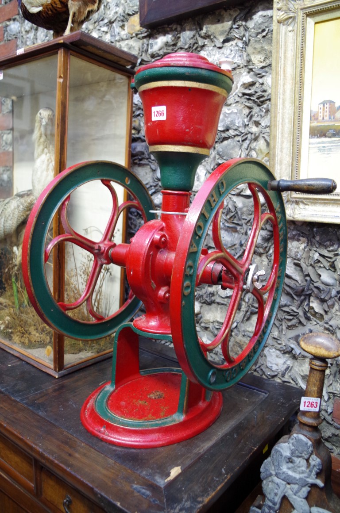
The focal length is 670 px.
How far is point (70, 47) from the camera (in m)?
1.294
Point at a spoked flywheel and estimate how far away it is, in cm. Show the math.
Location: (227, 274)
Opposite edges: (211, 388), (248, 159)
Apparent size = √((248 − 211)² + (388 − 159)²) = 232 px
Physical size ≈ 39.5 cm
Distance = focal length × physical size / apparent size = 670 × 39.5 / 232 = 114.1 cm
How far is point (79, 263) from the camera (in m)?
1.435
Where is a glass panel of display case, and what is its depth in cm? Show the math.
Location: (93, 196)
Opposite edges: (87, 355), (98, 66)
Apparent size = √((98 − 87)² + (355 − 66)²) = 289 px
Physical size ≈ 63.4 cm
Distance = focal length × physical size / apparent size = 670 × 63.4 / 289 = 147.0 cm
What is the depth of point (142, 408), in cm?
118.4
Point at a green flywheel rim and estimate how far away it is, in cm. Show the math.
Location: (191, 263)
Opposite edges: (205, 386), (238, 160)
Apparent size = √((238 − 205)² + (386 − 160)²) = 228 px
Physical size ≈ 34.9 cm
Distance = focal length × physical size / apparent size = 670 × 34.9 / 228 = 102.6 cm
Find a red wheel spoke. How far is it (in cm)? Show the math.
Location: (226, 324)
Opposite edges: (224, 357), (240, 284)
Apparent size = √((240 − 224)² + (357 − 284)²) = 75 px
Physical size ≈ 12.4 cm
Distance = focal length × physical size / apparent size = 670 × 12.4 / 75 = 110.8 cm
